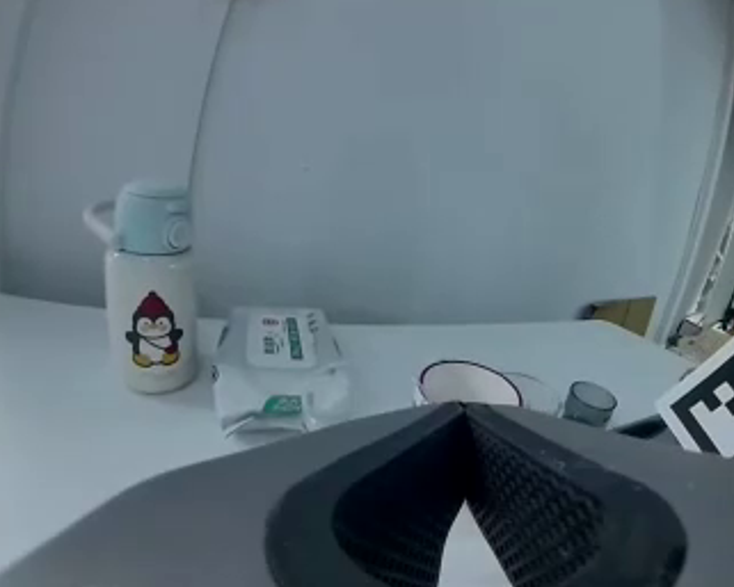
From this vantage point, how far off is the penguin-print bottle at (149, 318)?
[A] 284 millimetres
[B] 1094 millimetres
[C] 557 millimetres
A
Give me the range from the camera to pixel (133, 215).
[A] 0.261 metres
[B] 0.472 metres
A
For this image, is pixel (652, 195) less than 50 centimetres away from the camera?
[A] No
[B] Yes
A
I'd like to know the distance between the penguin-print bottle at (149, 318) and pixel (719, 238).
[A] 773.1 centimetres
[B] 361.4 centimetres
B
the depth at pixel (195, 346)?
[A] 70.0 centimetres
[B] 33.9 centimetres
B
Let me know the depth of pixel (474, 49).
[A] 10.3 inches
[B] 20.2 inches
B
